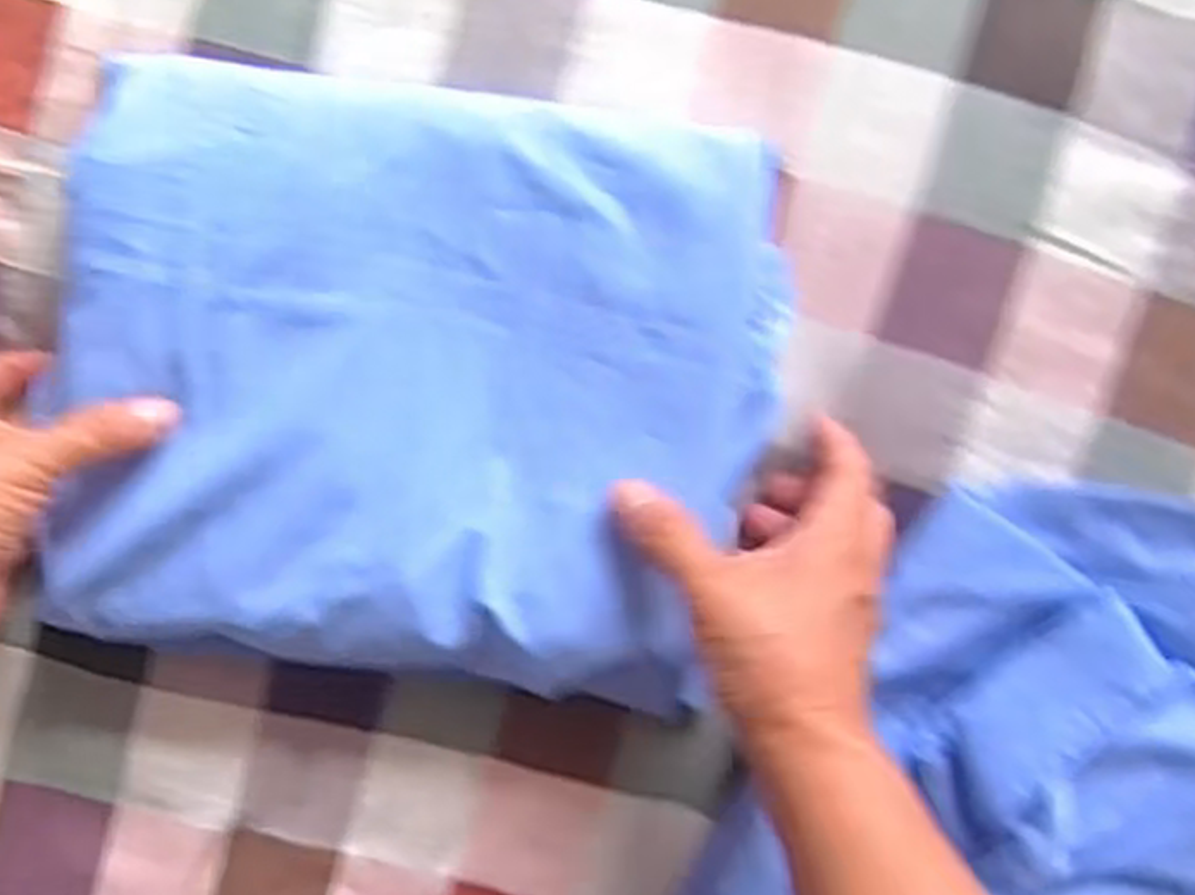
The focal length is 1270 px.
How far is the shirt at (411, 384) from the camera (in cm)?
47.5
